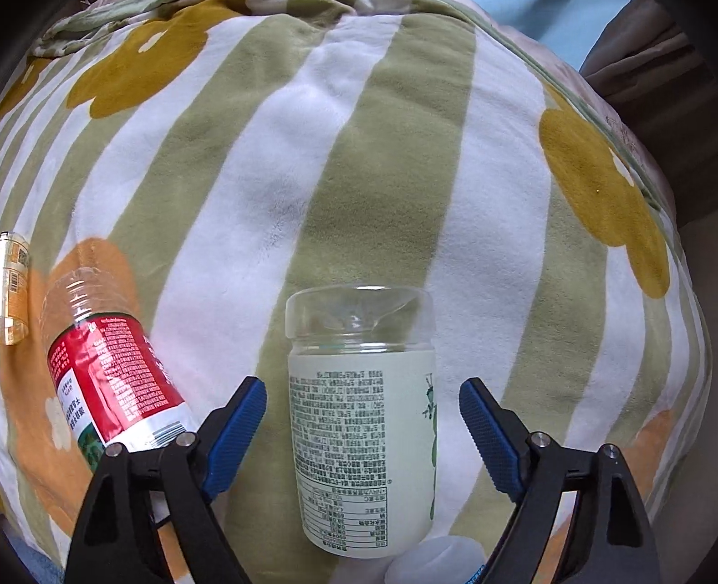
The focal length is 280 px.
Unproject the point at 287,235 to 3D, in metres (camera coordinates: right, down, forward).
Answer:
(-0.041, -0.033, 0.156)

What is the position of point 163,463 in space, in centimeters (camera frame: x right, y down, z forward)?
(-5.7, 4.9, 5.5)

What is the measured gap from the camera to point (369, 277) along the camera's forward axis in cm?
15.6

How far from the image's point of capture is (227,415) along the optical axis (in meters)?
0.083

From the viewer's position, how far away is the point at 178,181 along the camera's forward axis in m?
0.154

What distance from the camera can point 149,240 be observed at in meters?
0.144

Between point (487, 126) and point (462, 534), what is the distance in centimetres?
29.6

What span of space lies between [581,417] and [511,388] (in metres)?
0.086

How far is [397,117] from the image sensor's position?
0.533ft

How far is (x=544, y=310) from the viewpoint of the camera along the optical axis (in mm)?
158

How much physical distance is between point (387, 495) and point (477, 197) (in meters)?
0.167

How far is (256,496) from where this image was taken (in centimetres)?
12.4

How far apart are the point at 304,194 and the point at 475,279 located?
113 mm

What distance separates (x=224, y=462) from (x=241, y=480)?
0.083 metres

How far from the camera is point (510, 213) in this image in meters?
0.158

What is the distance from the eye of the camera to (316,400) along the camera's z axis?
0.098m

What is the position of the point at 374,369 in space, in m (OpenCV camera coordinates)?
(0.005, 0.027, 0.096)
